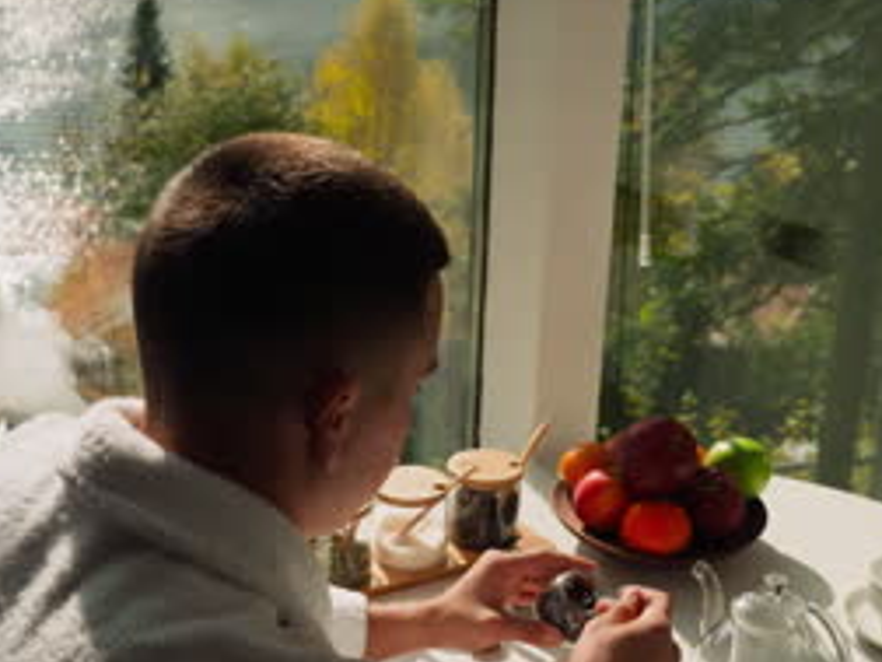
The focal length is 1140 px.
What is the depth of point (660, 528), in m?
1.265
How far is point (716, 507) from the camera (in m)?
1.295
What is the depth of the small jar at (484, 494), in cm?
132.6
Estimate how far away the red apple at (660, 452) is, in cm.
130.1
